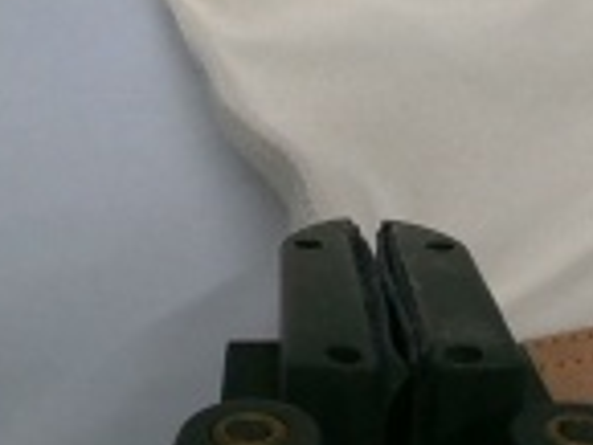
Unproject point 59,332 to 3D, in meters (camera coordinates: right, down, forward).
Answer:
(-0.032, 0.015, 0.118)

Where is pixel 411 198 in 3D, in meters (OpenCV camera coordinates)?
(0.016, -0.003, 0.122)

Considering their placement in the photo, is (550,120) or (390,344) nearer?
(390,344)

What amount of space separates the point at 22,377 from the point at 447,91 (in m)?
0.076

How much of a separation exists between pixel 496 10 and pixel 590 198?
3.7 cm

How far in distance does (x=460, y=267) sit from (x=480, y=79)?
0.180 ft

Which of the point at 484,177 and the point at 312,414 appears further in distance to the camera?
the point at 484,177

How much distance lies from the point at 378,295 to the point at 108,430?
4.1 cm

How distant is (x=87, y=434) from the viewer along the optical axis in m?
0.112

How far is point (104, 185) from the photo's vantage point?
12.9cm

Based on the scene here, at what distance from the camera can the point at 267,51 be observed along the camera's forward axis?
0.141m

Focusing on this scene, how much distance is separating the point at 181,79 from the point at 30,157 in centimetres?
2.6

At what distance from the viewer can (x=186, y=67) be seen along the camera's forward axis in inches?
5.49

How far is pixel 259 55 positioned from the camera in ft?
0.462

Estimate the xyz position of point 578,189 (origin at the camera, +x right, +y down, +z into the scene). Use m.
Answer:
(0.043, -0.005, 0.134)

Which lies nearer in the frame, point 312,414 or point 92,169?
point 312,414

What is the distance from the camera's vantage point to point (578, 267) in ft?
0.421

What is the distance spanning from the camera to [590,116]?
14.0 centimetres

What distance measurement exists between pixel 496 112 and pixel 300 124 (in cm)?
3.2

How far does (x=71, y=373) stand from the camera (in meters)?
0.116

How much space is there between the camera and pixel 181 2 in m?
0.143
